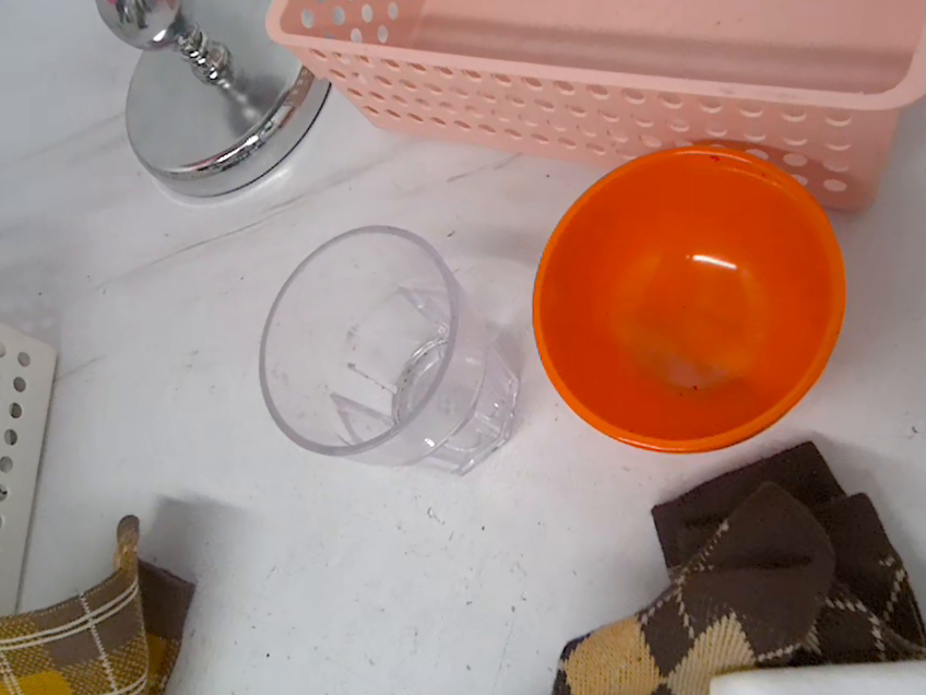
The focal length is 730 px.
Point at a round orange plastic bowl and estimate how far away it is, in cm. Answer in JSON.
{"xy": [689, 291], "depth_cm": 30.7}
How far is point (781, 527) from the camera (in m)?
0.245
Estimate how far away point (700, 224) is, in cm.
29.6
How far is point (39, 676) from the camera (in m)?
0.311
